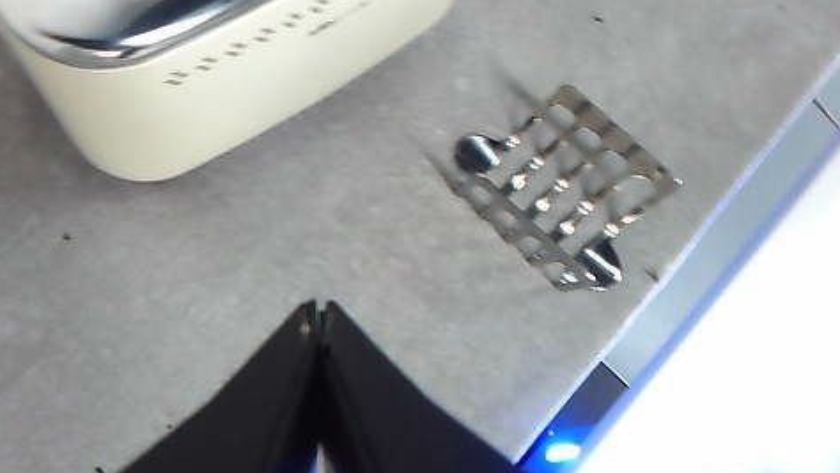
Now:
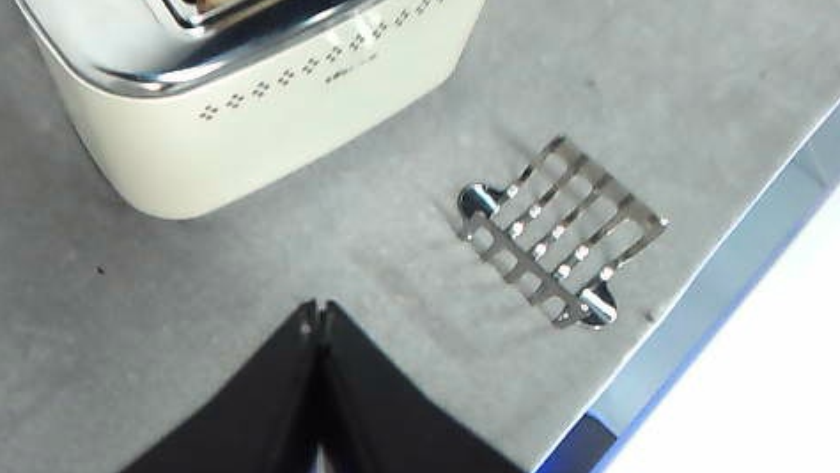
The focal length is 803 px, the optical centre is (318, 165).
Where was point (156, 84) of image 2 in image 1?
[116, 50]
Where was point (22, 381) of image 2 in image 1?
out of view
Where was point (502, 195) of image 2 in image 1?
[500, 145]
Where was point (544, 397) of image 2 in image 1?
[543, 362]
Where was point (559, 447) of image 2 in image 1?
[560, 412]
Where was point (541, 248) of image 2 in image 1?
[542, 204]
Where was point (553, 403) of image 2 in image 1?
[553, 370]
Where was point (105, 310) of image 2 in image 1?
[73, 280]
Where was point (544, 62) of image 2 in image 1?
out of view
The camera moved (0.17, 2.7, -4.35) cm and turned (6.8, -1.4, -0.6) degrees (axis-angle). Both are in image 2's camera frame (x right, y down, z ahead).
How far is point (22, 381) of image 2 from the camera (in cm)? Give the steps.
In image 1: out of view, so can't triangulate
Estimated depth ≈ 44.8 cm
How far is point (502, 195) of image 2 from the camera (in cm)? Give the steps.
In image 1: (500, 145)
Lens distortion: small
Corrected for the turn = (500, 145) rotated by (-6.8, 1.4, 0.6) degrees = (521, 243)
Parallax in y = 243 - 195 = 48 px
Pixels from centre = 243 - 165 = 78 px
Depth = (focal length × move down - pixels from centre × move ahead) / parallax = (803 × 2.7 - 78 × (-4.35)) / 48 = (2168.1 - (-339.3)) / 48 = 2507.4 / 48 = 52.2 cm
